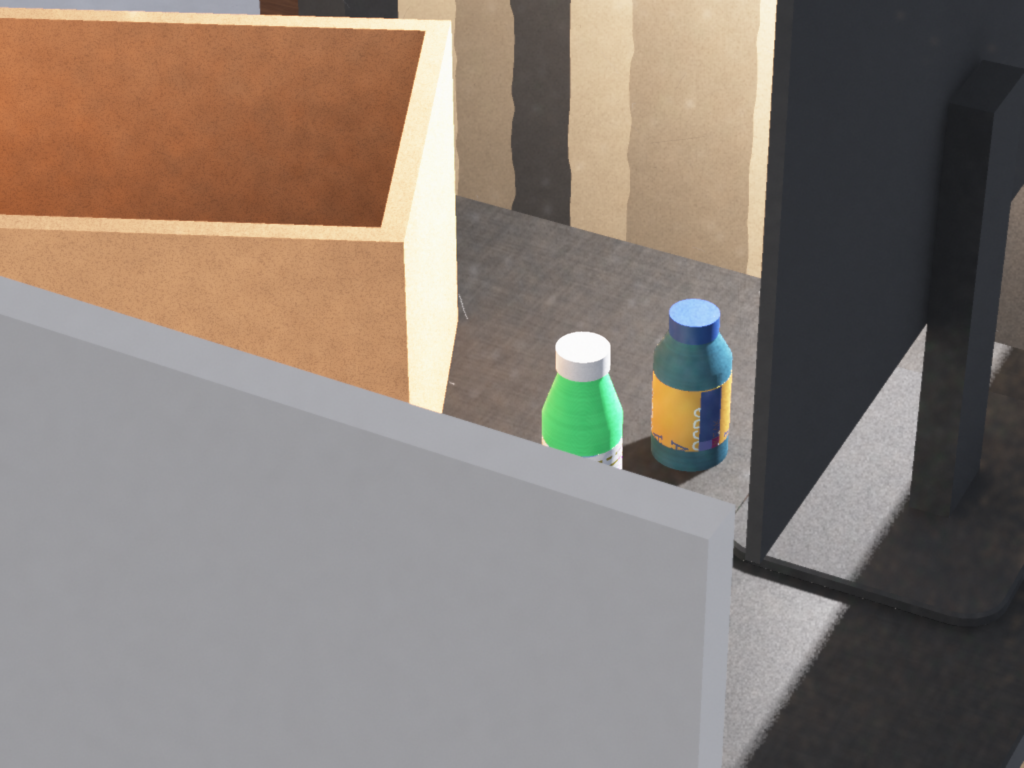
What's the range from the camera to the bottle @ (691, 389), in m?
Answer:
1.6
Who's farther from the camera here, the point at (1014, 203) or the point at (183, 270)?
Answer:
point at (1014, 203)
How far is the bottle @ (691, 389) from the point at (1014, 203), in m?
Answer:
0.5
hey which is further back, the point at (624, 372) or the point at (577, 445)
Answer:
point at (624, 372)
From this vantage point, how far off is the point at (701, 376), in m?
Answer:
1.6
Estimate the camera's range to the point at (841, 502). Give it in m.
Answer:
1.5
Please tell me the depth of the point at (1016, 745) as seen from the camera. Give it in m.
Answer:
1.4
